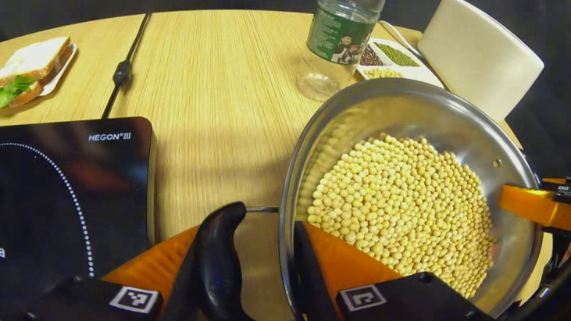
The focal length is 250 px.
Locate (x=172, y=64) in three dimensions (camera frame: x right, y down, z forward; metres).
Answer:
(-0.136, -0.129, 0.254)

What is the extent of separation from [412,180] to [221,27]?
344mm

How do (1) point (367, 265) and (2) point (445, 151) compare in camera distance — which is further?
(2) point (445, 151)

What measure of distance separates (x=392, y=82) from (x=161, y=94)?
0.757 feet

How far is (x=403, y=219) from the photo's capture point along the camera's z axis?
0.640 ft

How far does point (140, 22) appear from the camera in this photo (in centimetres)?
28.9

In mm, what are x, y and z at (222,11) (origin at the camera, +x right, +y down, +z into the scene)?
(-101, -288, 341)

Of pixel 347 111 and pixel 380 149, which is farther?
pixel 380 149

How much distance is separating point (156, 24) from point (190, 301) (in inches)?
15.87

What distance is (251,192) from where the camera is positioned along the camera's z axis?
0.682 ft

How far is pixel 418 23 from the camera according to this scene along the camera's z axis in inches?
18.84

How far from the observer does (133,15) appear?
31.3 cm

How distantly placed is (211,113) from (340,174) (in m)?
0.141

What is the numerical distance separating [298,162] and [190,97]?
0.532 feet

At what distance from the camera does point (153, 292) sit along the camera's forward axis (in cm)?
6.9

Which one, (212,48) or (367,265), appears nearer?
(367,265)

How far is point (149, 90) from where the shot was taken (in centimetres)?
22.9

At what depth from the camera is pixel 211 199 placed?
7.69 inches

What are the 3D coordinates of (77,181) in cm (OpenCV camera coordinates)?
(-14.3, 2.5, 12.9)

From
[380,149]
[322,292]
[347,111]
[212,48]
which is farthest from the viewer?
[212,48]

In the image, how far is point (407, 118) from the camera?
0.224 m

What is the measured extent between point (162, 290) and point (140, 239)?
0.210 ft

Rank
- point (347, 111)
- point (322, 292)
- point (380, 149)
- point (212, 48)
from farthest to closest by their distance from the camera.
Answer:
point (212, 48) → point (380, 149) → point (347, 111) → point (322, 292)
